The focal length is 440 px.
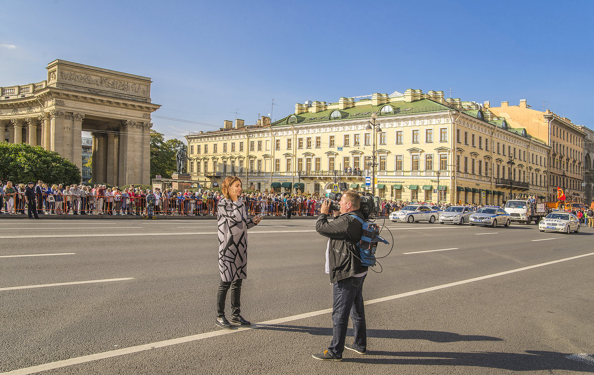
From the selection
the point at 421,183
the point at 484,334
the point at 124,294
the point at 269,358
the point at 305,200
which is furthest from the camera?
the point at 421,183

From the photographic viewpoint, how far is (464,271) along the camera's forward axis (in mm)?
10273

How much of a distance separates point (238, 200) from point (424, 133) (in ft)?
190

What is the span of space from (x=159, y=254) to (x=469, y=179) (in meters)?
57.5

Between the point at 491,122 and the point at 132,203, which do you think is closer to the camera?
the point at 132,203

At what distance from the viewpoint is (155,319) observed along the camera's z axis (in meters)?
5.49

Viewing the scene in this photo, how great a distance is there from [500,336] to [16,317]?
236 inches

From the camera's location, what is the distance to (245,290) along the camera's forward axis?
7.31m

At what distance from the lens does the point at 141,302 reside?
20.6ft

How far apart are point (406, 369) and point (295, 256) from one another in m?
7.08

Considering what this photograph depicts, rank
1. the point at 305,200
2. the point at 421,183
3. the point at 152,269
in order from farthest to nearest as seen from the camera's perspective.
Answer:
the point at 421,183 → the point at 305,200 → the point at 152,269

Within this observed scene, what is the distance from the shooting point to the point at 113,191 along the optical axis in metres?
26.0

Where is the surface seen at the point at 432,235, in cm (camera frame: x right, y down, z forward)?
(621, 221, 2012)

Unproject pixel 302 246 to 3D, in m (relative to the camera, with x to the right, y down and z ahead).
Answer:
(0.16, 1.81, 13.41)

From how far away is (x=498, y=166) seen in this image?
68562 mm

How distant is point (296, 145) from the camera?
7175cm

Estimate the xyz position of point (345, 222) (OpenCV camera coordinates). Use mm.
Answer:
(496, 363, 4504)

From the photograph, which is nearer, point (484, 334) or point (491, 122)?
point (484, 334)

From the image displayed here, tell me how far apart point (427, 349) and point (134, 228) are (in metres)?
14.3

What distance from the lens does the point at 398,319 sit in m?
6.06

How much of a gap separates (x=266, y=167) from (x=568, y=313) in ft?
228

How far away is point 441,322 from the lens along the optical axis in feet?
19.8

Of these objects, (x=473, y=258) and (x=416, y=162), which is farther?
(x=416, y=162)
